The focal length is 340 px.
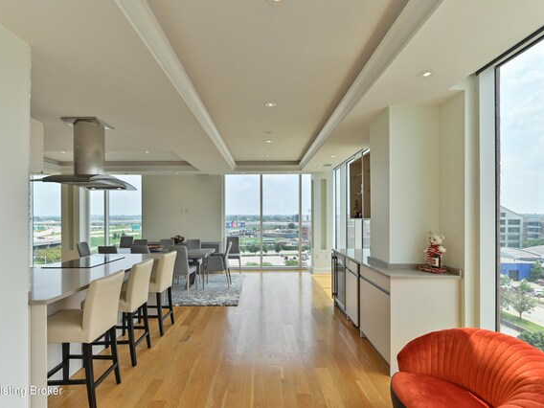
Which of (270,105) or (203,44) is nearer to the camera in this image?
(203,44)

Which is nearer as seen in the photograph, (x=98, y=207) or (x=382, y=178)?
(x=382, y=178)

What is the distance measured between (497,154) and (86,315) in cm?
345

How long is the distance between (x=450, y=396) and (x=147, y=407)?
81.1 inches

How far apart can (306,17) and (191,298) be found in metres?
4.88

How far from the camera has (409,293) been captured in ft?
10.2

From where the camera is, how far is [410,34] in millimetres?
2112

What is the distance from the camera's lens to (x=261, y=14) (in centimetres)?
218

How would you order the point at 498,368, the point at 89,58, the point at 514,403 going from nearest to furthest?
the point at 514,403
the point at 498,368
the point at 89,58

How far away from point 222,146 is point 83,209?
5403mm

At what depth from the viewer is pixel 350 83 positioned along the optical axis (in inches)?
133

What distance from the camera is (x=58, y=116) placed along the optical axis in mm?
3720

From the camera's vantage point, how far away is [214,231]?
910 cm

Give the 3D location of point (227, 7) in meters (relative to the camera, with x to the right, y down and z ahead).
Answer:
(-0.28, -1.21, 2.08)

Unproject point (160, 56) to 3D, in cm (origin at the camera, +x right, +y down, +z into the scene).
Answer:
(-80, -105, 241)

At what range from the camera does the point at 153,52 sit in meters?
2.27

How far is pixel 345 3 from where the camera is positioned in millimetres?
2086

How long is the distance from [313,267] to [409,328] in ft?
18.0

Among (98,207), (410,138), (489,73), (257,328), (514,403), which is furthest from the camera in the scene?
(98,207)

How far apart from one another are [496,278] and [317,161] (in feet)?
14.2

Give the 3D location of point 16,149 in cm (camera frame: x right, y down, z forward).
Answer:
(-156, -33, 203)

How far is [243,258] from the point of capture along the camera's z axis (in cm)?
925

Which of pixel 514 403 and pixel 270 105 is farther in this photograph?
pixel 270 105
